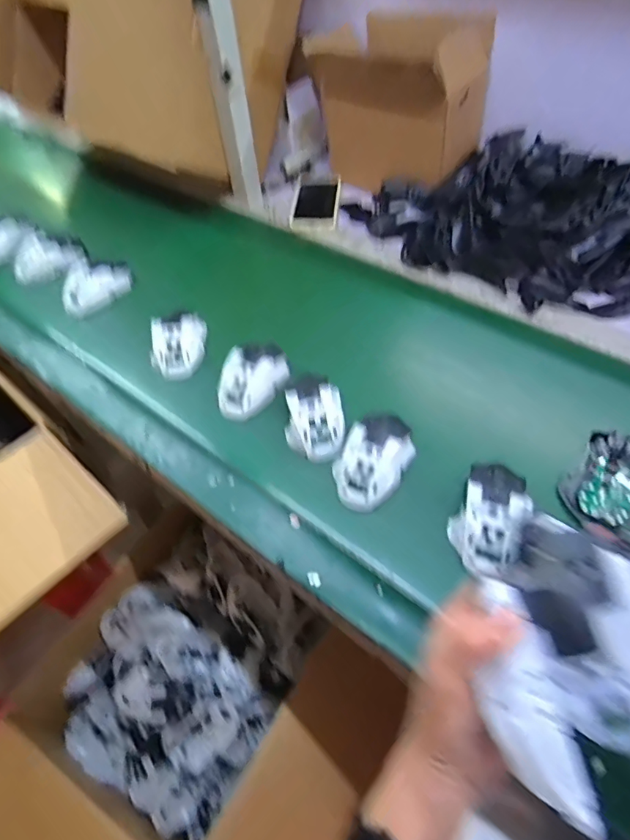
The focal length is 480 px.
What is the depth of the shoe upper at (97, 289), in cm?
73.5
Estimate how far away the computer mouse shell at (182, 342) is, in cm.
63.6
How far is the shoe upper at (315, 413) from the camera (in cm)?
54.6
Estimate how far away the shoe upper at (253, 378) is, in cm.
59.4
